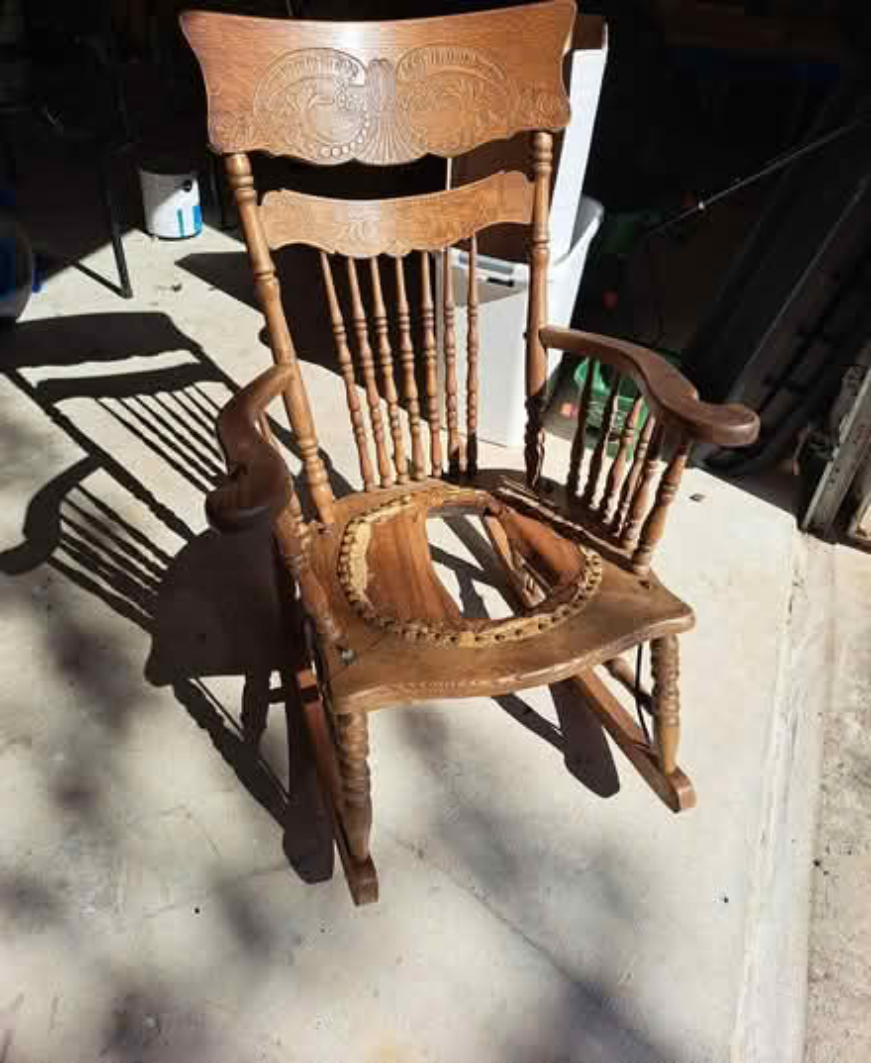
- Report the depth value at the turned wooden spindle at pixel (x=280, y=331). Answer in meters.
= 1.38
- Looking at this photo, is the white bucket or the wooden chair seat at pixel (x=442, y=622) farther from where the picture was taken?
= white bucket
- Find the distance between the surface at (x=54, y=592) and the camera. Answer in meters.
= 1.78
